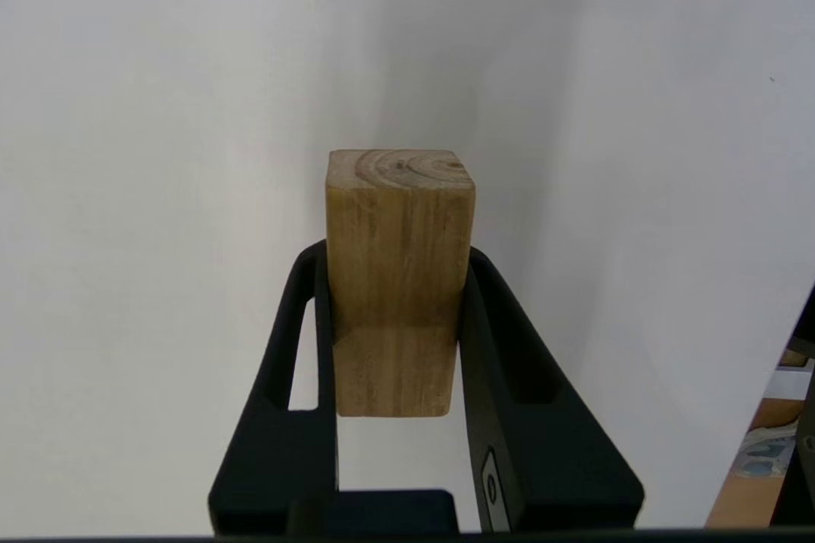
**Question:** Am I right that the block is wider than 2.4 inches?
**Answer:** no

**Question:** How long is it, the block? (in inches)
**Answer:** 2.6

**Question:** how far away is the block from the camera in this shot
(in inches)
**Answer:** 4.0

